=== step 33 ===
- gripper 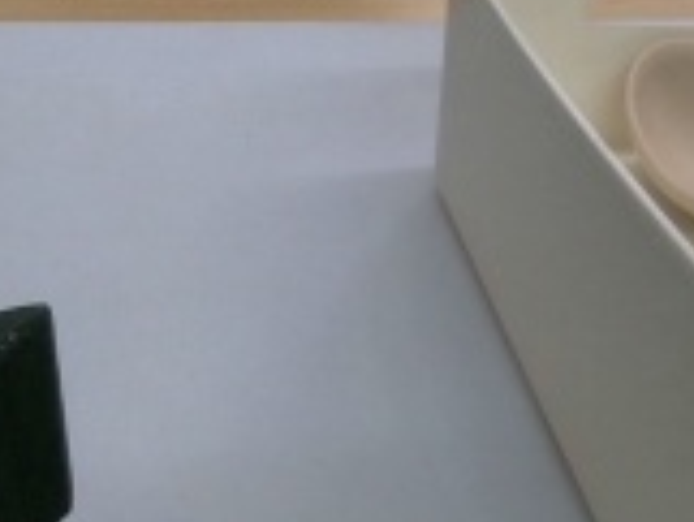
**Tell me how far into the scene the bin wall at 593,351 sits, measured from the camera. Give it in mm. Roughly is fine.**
205 millimeters

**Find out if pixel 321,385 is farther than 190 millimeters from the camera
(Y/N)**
Y

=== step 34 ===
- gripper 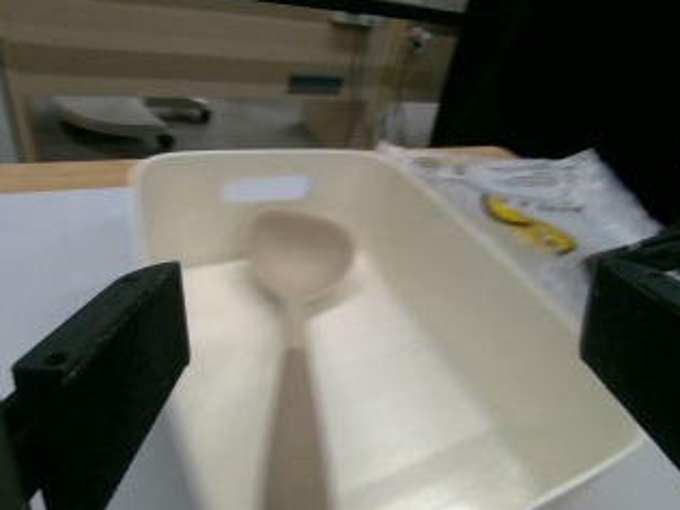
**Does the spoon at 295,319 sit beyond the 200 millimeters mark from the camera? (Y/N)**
Y

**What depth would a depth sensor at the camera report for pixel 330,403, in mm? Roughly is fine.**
290 millimeters

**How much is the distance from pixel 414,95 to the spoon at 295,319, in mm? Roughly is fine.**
1673 millimeters

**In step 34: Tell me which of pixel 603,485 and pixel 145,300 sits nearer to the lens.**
pixel 145,300

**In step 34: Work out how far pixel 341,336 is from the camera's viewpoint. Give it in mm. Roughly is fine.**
336 millimeters

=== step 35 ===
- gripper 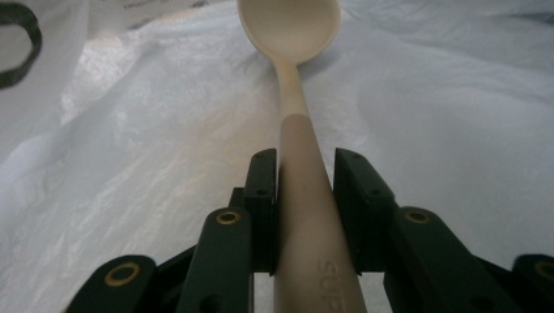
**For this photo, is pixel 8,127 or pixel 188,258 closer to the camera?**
pixel 188,258

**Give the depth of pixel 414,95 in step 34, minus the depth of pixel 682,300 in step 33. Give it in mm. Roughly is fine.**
1666 millimeters

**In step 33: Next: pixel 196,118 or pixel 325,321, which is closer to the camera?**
pixel 325,321

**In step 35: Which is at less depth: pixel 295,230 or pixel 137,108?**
pixel 295,230

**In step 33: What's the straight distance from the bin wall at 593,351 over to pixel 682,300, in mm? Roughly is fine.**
47 millimeters

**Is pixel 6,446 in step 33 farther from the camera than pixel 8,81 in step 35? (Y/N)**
N

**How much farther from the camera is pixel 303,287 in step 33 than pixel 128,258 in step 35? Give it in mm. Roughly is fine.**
228 millimeters

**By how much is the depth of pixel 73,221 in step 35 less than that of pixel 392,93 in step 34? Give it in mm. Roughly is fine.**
1611 millimeters

